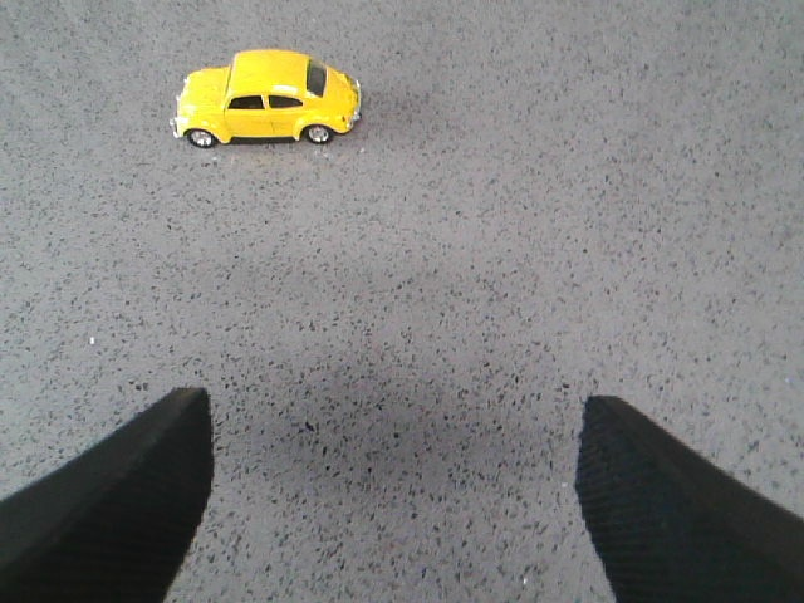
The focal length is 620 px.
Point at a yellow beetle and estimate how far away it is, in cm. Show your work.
Location: (274, 93)
Endpoints: (178, 100), (360, 94)
Span in the image = √((360 − 178)² + (100 − 94)²) = 182 px
Physical span ≈ 10.5 cm
Distance = focal length × physical span / span in the image = 620 × 10.5 / 182 = 35.8 cm
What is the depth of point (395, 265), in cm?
32.2
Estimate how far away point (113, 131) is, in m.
0.381
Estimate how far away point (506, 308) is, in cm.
30.7
